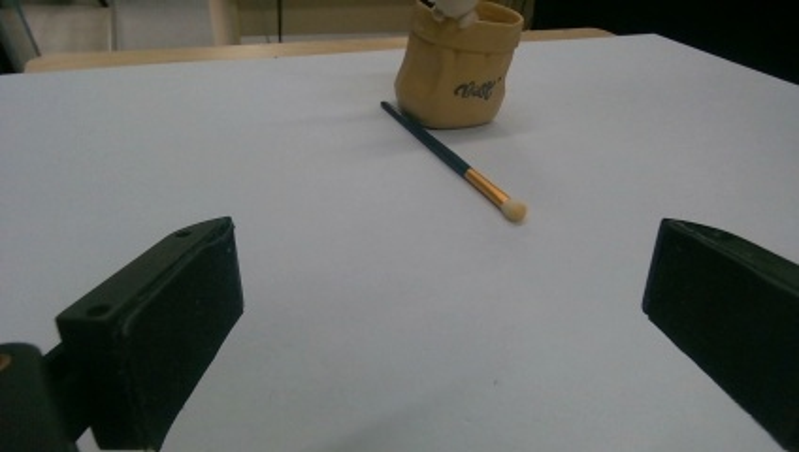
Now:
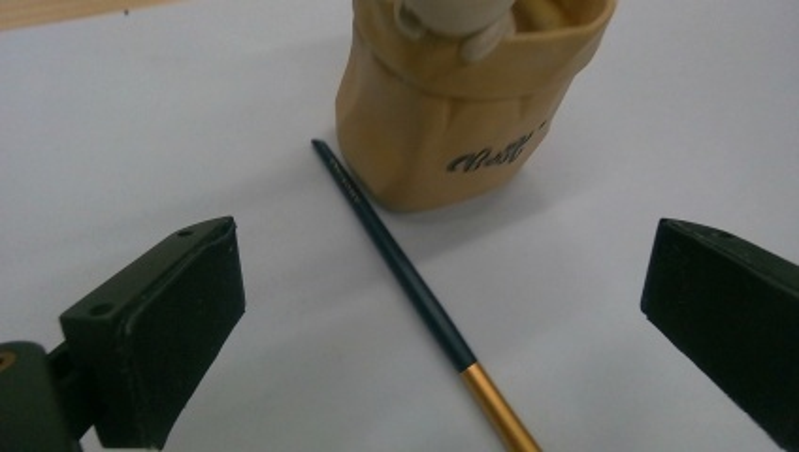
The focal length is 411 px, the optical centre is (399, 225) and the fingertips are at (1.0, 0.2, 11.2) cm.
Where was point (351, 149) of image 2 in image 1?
[403, 94]
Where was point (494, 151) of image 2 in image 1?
[476, 85]
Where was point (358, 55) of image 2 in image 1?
[411, 45]
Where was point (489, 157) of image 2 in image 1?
[474, 89]
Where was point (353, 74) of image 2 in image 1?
[407, 57]
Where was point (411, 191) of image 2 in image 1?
[437, 106]
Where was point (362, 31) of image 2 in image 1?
[415, 29]
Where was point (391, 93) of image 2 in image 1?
[427, 53]
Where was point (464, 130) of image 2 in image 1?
[460, 69]
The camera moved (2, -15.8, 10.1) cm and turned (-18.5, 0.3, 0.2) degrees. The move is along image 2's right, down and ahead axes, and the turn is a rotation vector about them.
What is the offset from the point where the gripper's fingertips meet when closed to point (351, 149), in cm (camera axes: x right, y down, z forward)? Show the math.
In image 1: (403, 94)
Lens distortion: small
Corrected for the turn = (403, 94) rotated by (18.5, -0.3, -0.2) degrees = (401, -76)
Parallax in y = -76 - 149 = -225 px
Pixels from centre = -76 - 225 = -301 px
Depth = (focal length × move down - pixels from centre × move ahead) / parallax = (411 × (-15.8) - (-301) × 10.1) / (-225) = (-6493.8 - (-3040.1)) / (-225) = -3453.7 / (-225) = 15.3 cm
Right of the camera = (x - centre x) × depth / focal length = (351 - 399) × 15.3 / 411 = -1.8 cm
Down from the camera = (y - centre y) × depth / focal length = (149 - 225) × 15.3 / 411 = -2.8 cm
From the fingertips = (right, down, depth) - fingertips = (-1.8, -2.8, 15.3) - (1.0, 0.2, 11.2) = (-2.8, -3.0, 4.1) cm
Would closing now pinch that exact spot? no
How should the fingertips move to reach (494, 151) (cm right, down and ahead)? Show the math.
In image 1: (476, 85)
Lens distortion: small
Corrected for the turn = (476, 85) rotated by (18.5, -0.3, -0.2) degrees = (487, -88)
Parallax in y = -88 - 151 = -239 px
Pixels from centre = -88 - 225 = -313 px
Depth = (focal length × move down - pixels from centre × move ahead) / parallax = (411 × (-15.8) - (-313) × 10.1) / (-239) = (-6493.8 - (-3161.3)) / (-239) = -3332.5 / (-239) = 13.9 cm
Right of the camera = (x - centre x) × depth / focal length = (494 - 399) × 13.9 / 411 = 3.2 cm
Down from the camera = (y - centre y) × depth / focal length = (151 - 225) × 13.9 / 411 = -2.5 cm
From the fingertips = (right, down, depth) - fingertips = (3.2, -2.5, 13.9) - (1.0, 0.2, 11.2) = (2.2, -2.7, 2.7) cm
Would closing now pinch that exact spot? no
